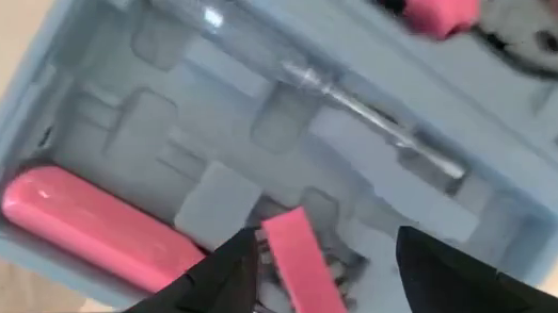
- the small pink bar near [302, 270] along-axis distance ahead of gripper: 1.9 cm
- the thin metal shaft near [369, 112] along-axis distance ahead of gripper: 4.9 cm
- the pink handle near [98, 230] along-axis distance ahead of gripper: 2.0 cm
- the small pink bar near [302, 270] left-right offset relative to the gripper: Left by 0.9 cm
